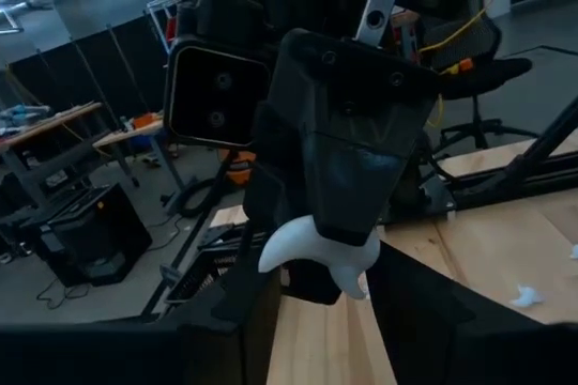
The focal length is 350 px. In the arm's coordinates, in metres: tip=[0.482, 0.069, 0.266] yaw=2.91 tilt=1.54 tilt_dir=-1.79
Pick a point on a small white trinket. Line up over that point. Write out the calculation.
Small white trinket: at (318, 253)
Spot straight below the gripper: (330, 255)
Error right in the picture ≈ 0.000 m
Error up in the picture ≈ -0.022 m
Picture right, in the arm's axes = (cos(yaw), sin(yaw)) = (cos(2.91), sin(2.91)) = (-0.973, 0.230)
Picture up, in the arm's axes = (-sin(yaw), cos(yaw)) = (-0.230, -0.973)
Move = error right × picture right + error up × picture up = 0.000 × (-0.973, 0.230) + (-0.022) × (-0.230, -0.973) = (0.005, 0.021) m
New position = tip + move = (0.482, 0.069) + (0.005, 0.021) = (0.487, 0.090) m
Length of the move = √(0.005² + 0.021²) = 0.022 m
Lined up before moving (within 0.02 m)? 0.022 ≥ 0.02, so no
